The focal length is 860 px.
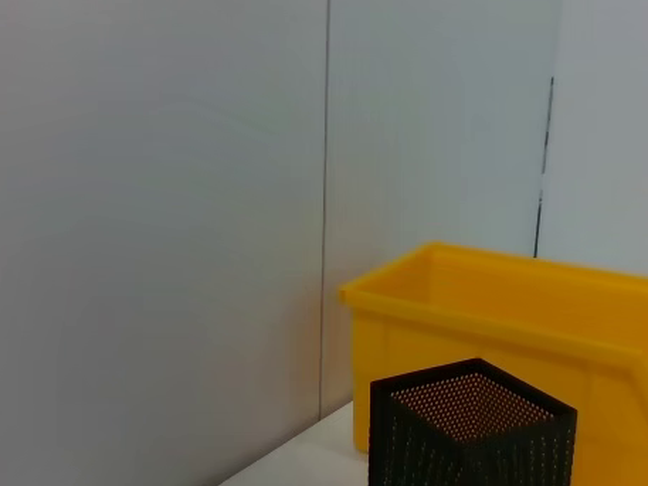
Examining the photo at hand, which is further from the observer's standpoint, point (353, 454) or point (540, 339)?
point (353, 454)

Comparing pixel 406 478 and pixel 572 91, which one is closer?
pixel 406 478

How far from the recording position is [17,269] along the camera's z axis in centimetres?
39.1

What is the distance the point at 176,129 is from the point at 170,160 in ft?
0.056

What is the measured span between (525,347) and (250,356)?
170 millimetres

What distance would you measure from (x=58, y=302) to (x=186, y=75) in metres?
0.139

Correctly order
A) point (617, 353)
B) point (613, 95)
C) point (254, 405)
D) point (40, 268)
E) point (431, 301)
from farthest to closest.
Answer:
1. point (613, 95)
2. point (431, 301)
3. point (254, 405)
4. point (617, 353)
5. point (40, 268)

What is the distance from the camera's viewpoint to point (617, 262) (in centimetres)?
91.6

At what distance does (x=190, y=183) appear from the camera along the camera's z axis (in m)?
0.478

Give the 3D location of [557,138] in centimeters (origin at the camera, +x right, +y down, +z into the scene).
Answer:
(24.0, -10.8, 91.2)

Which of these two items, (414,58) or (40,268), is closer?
(40,268)

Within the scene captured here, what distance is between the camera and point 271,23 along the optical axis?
20.21 inches

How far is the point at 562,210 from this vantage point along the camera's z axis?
929 millimetres

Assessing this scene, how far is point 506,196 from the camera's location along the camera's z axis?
862 mm

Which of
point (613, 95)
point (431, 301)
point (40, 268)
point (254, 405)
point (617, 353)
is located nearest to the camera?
point (40, 268)

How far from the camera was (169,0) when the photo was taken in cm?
44.1

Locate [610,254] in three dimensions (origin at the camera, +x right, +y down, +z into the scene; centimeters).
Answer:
(29.4, 1.2, 91.8)

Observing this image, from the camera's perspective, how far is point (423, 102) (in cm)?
68.6

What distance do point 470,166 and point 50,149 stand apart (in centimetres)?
46.3

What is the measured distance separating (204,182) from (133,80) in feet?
0.261

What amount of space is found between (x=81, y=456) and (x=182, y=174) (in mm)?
159

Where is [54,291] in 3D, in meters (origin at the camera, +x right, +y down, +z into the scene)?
(-0.130, 0.023, 0.411)

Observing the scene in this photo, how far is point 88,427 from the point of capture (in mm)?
445
